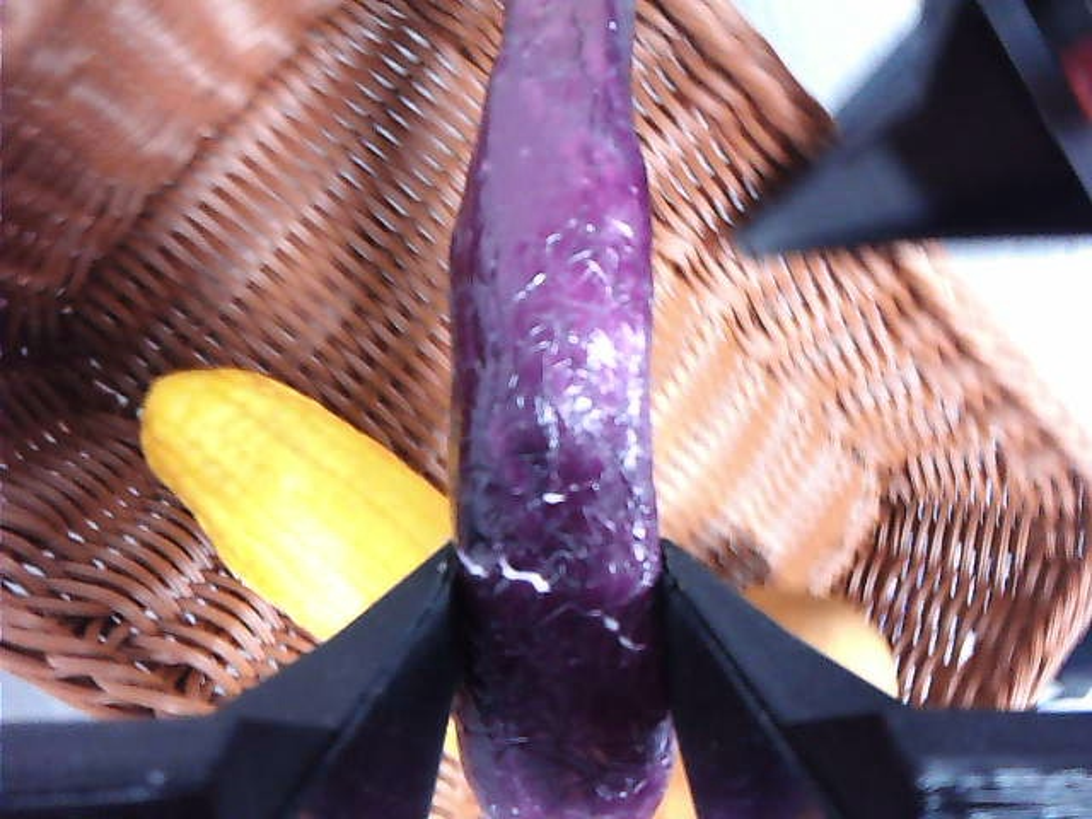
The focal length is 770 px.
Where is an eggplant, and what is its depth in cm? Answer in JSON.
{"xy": [557, 393], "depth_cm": 10.9}
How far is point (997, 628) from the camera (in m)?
0.245
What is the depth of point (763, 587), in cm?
25.1
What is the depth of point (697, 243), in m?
0.244
